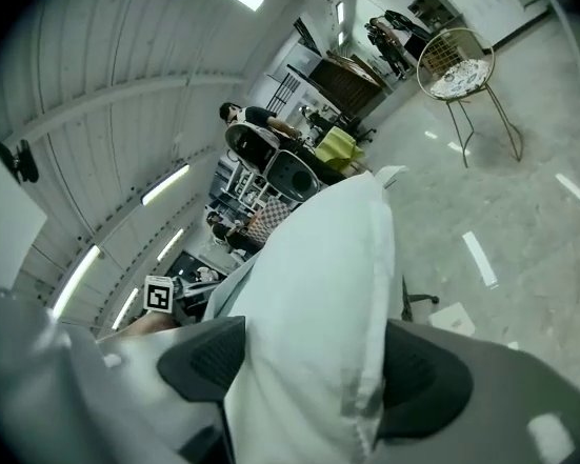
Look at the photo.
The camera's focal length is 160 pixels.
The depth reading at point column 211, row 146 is 3.87 m.
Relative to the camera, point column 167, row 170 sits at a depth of 2.83 m.
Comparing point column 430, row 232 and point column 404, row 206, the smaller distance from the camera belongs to point column 430, row 232.
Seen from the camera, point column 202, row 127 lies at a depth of 2.95 m.
